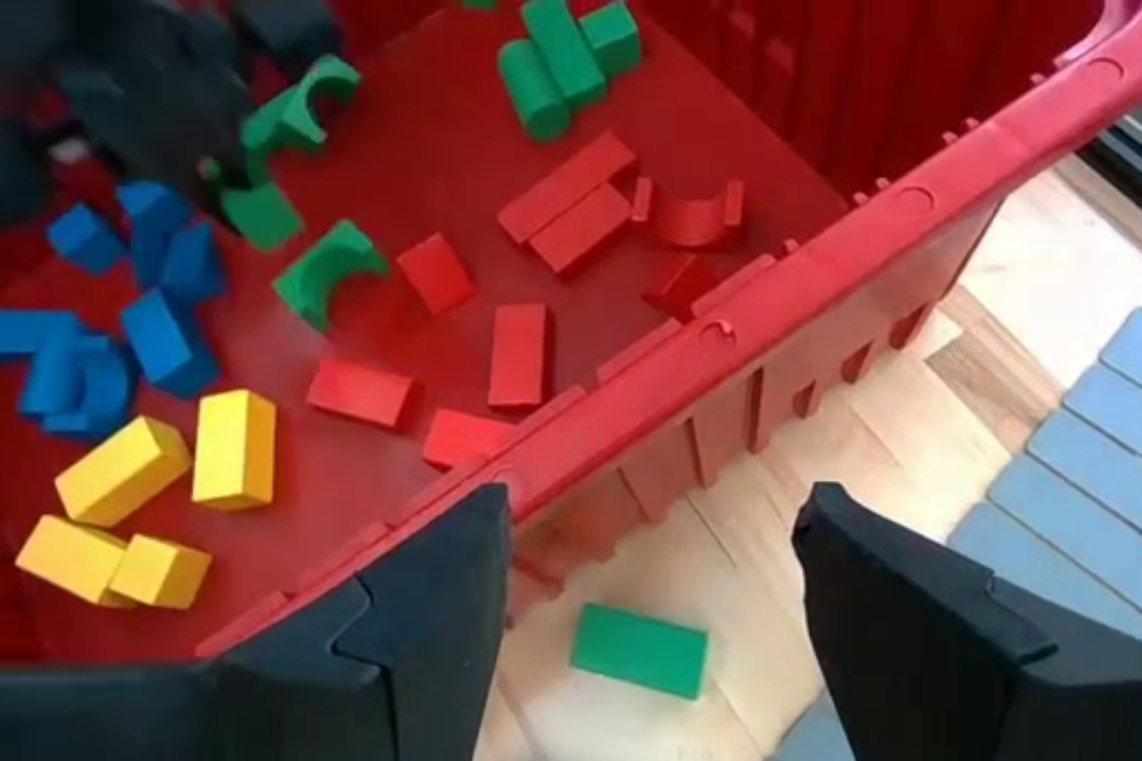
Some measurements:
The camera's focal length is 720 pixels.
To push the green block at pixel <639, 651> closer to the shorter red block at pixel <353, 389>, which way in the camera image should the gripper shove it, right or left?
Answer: left
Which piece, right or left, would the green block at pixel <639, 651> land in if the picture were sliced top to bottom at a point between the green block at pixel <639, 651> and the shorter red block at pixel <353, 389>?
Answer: right
